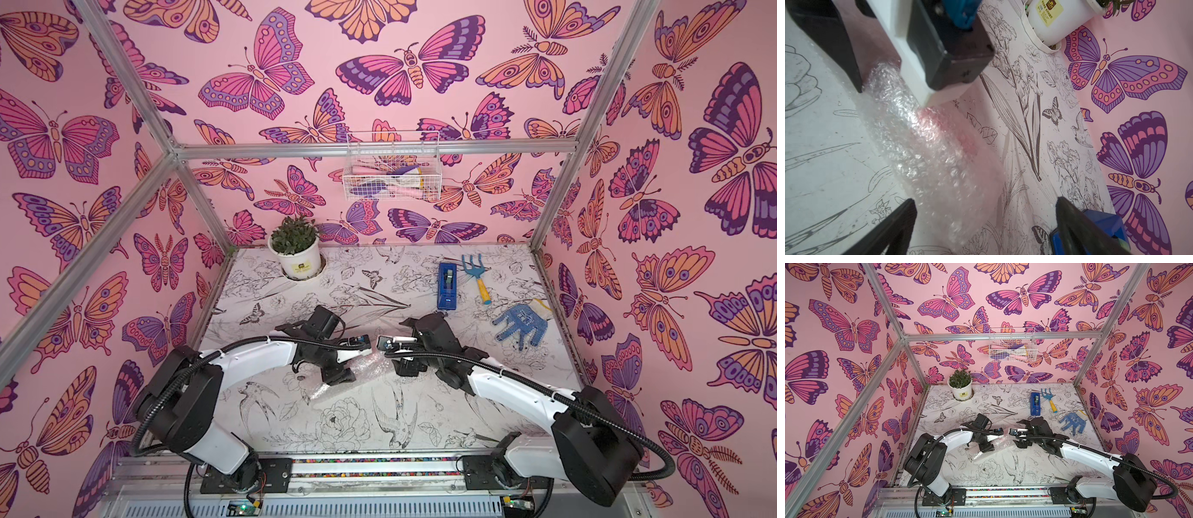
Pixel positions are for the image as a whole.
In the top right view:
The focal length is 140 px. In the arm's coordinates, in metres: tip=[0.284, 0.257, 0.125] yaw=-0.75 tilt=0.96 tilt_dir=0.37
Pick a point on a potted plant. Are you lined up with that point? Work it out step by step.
Potted plant: at (1047, 22)
Spot straight below the gripper: (939, 195)
Offset right in the image ~ 0.215 m
Offset up in the image ~ 0.385 m
Image right, in the arm's axes = (cos(yaw), sin(yaw)) = (cos(-0.75), sin(-0.75)) = (0.732, -0.682)
Image up, in the arm's axes = (-sin(yaw), cos(yaw)) = (0.682, 0.732)
Move = offset right * image right + offset up * image up = 0.215 * (0.732, -0.682) + 0.385 * (0.682, 0.732) = (0.420, 0.135) m
New position = tip + move = (0.284, 0.257) + (0.420, 0.135) = (0.704, 0.392) m
Length of the move = sqrt(0.420**2 + 0.135**2) = 0.441 m
Lined up (within 0.02 m)? 0.441 >= 0.02, so no
